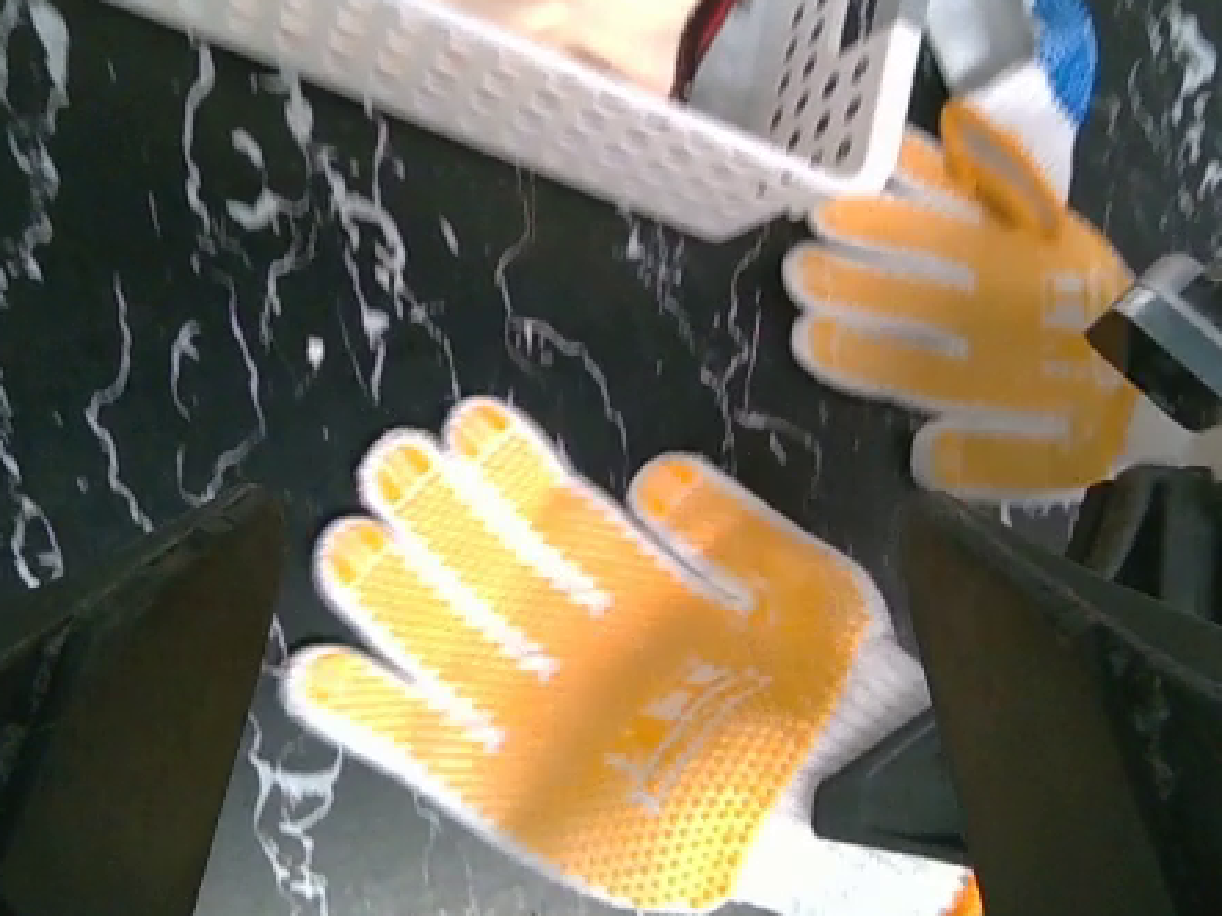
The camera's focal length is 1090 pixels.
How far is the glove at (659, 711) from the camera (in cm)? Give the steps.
Actual span: about 13.5 cm
Edge pixels: (563, 880), (774, 511)
Span in pixels = sqrt((774 - 563)^2 + (880 - 511)^2) = 425 px
Distance from the camera = focal length * actual span / span in pixels = 1090 * 13.5 / 425 = 34.6 cm
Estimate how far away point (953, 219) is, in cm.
43.4
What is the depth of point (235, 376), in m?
0.329
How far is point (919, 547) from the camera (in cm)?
14.2
